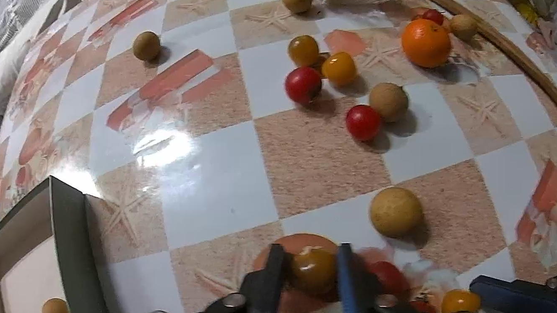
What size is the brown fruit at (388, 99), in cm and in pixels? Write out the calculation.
Real size ≈ 2.3 cm
Edges: (375, 85), (403, 115)
Size in the image = √((403 - 375)² + (115 - 85)²) = 41 px
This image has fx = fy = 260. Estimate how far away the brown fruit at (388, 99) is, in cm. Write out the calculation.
Depth = focal length · real size / size in the image = 260 · 2.3 / 41 = 14.6 cm
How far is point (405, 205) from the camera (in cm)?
11.4
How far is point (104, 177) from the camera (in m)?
0.136
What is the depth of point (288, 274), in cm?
11.2
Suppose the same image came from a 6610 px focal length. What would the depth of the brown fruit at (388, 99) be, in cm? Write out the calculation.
Depth = focal length · real size / size in the image = 6610 · 2.3 / 41 = 370.8 cm
